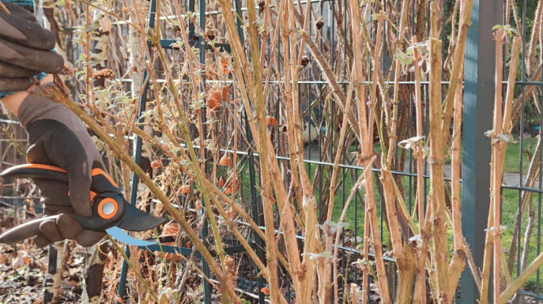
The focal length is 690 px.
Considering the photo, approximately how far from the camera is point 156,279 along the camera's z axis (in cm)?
395

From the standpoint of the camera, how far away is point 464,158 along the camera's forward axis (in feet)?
9.74

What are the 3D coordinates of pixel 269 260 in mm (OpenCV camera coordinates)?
(-4, 249, 1558)

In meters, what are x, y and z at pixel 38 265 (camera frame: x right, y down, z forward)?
(-1.81, 0.88, 5.29)

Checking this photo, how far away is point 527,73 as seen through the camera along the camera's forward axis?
10.4 ft

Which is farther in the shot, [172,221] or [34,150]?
[172,221]

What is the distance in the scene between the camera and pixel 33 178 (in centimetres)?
187

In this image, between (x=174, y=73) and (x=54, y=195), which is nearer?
(x=54, y=195)

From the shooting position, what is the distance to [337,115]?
439cm

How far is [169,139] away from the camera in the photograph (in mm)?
2259

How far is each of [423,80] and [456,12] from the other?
1.44 ft

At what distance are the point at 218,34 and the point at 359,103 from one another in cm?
291

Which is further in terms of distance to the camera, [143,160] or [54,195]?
[143,160]

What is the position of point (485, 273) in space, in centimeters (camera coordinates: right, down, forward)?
(40, 23, 128)

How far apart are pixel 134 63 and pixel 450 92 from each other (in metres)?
3.01

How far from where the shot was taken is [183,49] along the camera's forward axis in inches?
136

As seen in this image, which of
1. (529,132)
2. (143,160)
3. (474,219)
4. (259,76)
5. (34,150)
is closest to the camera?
(259,76)

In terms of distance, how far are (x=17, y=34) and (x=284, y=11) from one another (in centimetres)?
75

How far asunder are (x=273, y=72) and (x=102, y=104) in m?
1.55

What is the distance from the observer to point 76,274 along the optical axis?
5.12 metres

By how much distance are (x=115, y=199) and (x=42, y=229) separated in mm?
204

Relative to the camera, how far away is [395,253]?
1.30 meters

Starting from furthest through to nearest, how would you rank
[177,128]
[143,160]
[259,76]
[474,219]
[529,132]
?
1. [529,132]
2. [143,160]
3. [177,128]
4. [474,219]
5. [259,76]
